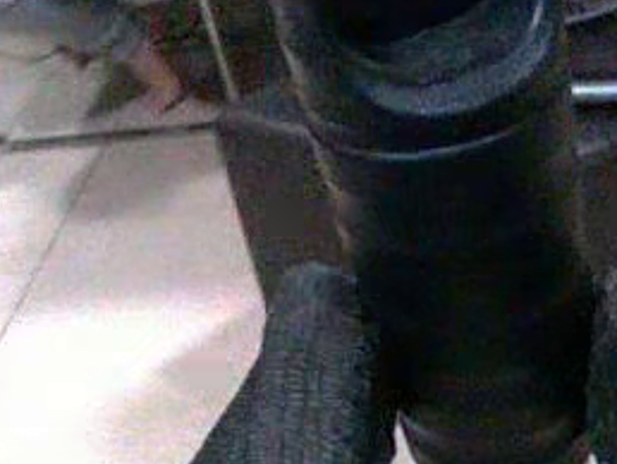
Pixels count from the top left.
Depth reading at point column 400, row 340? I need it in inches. Close to 3.6 inches.
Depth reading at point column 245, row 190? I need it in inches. Close to 41.4 inches.
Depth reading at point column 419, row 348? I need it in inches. Close to 3.5 inches.
